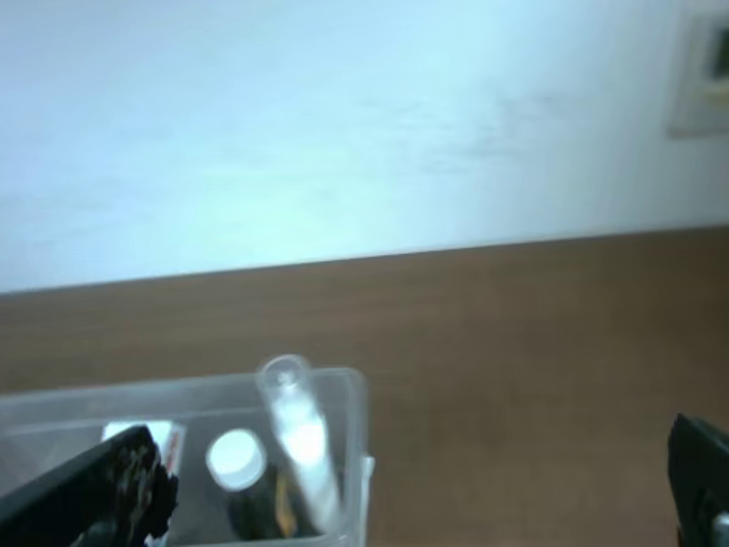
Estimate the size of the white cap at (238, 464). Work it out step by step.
Real size ≈ 3.4 cm
Endpoints: (223, 434), (248, 484)
Size in the image = √((248 − 223)² + (484 − 434)²) = 56 px
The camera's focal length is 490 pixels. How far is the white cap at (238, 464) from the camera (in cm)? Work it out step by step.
Depth = focal length × real size / size in the image = 490 × 3.4 / 56 = 29.8 cm
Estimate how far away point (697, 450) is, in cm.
8.3
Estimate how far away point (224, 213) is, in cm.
64.6
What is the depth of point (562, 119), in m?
0.587
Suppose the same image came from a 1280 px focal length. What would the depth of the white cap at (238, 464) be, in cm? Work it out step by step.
Depth = focal length × real size / size in the image = 1280 × 3.4 / 56 = 77.7 cm
